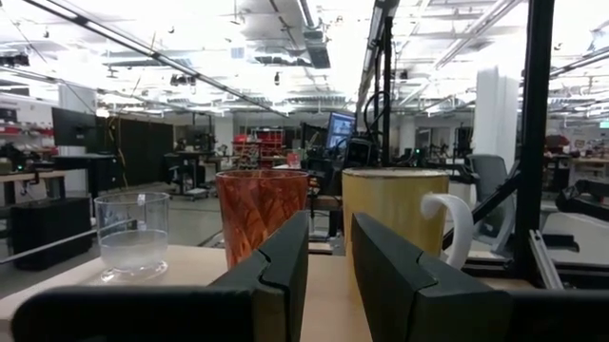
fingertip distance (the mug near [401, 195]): 14.3 centimetres.
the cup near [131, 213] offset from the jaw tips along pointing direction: 18.5 centimetres.
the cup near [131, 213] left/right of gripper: Left.
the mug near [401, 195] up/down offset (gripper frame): Down 4.2 centimetres.
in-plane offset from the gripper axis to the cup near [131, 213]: Left 19.1 centimetres / down 9.1 centimetres.
